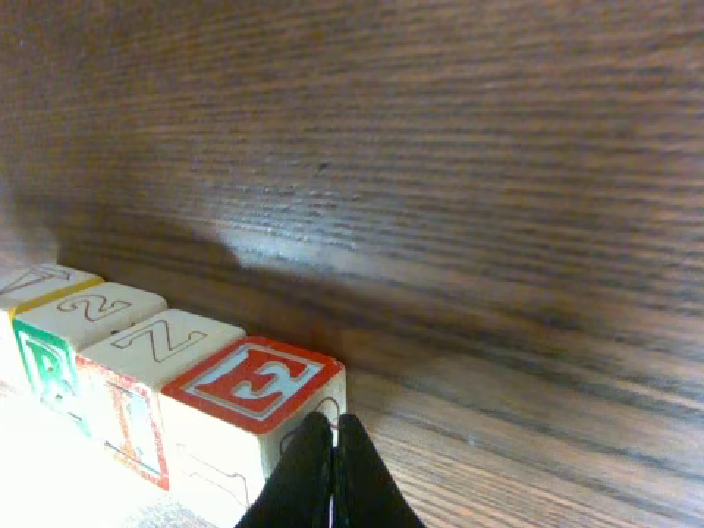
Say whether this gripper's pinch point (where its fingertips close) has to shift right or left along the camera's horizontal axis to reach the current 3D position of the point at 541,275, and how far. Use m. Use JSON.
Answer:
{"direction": "right", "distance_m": 0.037}

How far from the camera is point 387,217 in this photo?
92 mm

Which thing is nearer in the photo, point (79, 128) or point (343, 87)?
point (343, 87)

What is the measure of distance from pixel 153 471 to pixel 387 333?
65 millimetres

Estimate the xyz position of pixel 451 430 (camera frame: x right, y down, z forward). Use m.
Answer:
(0.020, 0.035, 0.100)

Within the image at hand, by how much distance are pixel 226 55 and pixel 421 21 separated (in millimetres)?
44

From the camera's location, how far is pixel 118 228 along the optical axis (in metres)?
0.139

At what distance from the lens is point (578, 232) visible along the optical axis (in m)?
0.077

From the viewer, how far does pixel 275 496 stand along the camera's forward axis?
0.200ft

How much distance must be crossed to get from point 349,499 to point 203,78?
0.297 ft

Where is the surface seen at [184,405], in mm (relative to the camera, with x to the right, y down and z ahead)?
(-34, 29, 95)

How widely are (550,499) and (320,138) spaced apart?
8.4 centimetres

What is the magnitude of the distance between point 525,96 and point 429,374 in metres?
0.056

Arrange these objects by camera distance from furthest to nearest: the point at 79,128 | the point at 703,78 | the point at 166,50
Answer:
the point at 79,128 → the point at 166,50 → the point at 703,78

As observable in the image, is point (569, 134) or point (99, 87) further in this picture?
point (99, 87)

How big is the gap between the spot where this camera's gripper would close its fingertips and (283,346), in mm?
27

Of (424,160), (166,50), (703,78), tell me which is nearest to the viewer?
(703,78)

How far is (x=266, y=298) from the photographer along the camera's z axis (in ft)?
0.380

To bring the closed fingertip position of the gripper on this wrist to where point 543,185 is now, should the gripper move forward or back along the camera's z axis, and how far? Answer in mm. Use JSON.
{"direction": "back", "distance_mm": 17}

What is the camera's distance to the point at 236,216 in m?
0.112

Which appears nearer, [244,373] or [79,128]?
[244,373]

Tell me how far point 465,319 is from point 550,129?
1.43 inches

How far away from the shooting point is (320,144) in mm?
95

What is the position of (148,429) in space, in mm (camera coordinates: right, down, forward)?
(-46, 37, 105)

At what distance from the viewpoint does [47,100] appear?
0.452 feet

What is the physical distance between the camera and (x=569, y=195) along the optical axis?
0.076m

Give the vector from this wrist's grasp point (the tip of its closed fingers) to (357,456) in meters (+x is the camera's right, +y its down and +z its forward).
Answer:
(0.006, -0.005, -0.022)
